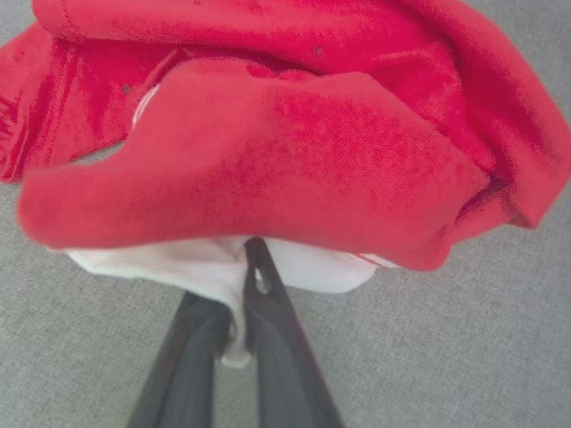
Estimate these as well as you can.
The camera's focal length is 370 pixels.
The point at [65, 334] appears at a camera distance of 0.17 m.
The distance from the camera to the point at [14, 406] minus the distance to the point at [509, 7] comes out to -0.08 m.
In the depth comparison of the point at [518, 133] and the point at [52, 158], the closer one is the point at [518, 133].
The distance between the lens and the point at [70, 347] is 0.17 m.
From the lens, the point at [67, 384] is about 0.16 m away.
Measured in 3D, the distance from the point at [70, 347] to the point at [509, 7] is 0.31 m.
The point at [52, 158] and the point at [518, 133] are 0.21 m apart.
